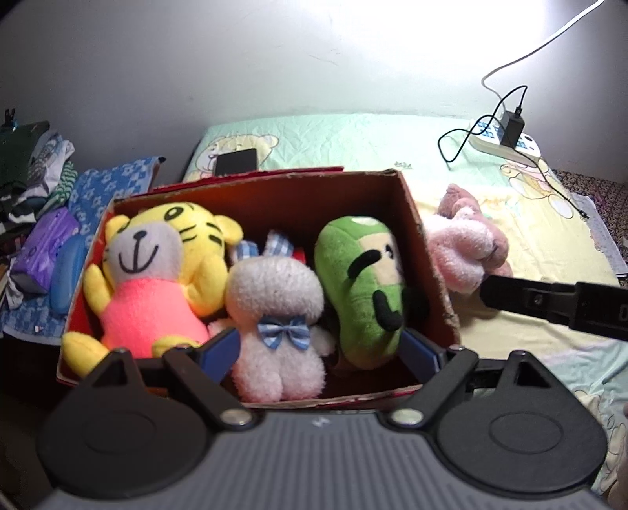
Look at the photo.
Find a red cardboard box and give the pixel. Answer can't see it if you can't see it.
x=255, y=184
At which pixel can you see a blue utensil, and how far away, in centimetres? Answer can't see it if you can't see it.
can't see it
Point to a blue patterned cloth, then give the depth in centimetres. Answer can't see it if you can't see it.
x=105, y=188, 47.8 centimetres
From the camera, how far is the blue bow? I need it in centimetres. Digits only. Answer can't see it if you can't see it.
20.7
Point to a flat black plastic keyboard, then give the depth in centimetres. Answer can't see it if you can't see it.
can't see it
